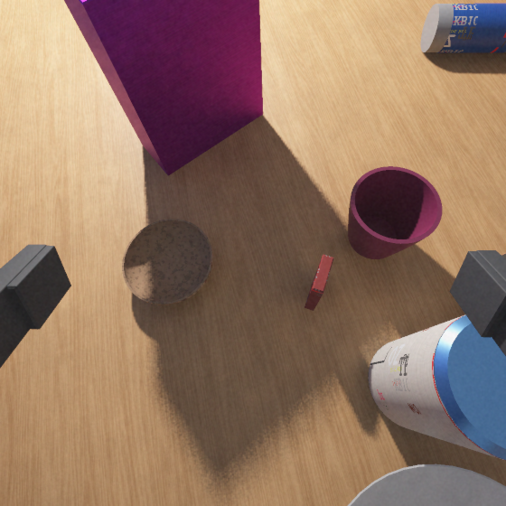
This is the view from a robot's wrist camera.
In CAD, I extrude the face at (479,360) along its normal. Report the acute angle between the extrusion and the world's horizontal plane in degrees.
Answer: 90°
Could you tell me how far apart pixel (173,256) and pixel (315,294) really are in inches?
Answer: 6 inches
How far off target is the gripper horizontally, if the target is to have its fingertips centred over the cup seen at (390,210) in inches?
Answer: 6 inches
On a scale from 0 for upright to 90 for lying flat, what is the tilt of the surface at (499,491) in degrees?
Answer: 36°
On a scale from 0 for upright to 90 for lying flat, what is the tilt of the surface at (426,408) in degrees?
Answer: 0°
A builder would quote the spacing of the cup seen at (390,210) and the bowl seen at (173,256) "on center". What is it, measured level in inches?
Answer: 7 inches
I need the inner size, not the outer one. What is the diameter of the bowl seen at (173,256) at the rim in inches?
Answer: 3 inches
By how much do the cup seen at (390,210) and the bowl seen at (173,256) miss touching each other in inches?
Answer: 5 inches
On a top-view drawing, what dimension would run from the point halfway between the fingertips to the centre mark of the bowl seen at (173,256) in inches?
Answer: 4 inches
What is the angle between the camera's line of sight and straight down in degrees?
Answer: 22°
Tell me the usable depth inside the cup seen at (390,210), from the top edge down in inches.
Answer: 2 inches
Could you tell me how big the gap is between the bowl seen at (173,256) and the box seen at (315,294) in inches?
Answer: 3 inches
